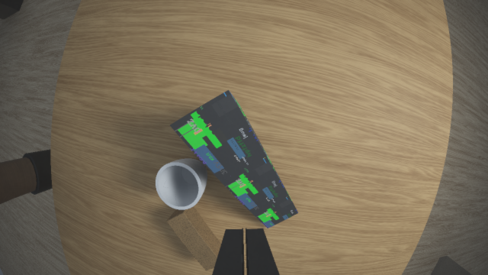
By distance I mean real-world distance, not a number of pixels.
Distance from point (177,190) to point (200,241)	70 millimeters
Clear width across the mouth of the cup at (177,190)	44 millimeters
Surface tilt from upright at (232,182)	54°
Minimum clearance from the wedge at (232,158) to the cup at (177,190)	21 millimeters
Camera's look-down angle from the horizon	85°
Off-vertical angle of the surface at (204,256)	90°
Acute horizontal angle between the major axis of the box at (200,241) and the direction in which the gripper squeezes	60°
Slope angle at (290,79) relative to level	0°
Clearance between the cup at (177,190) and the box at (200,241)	19 millimeters
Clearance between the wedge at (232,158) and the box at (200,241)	69 millimeters
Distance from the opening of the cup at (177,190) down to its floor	57 millimeters
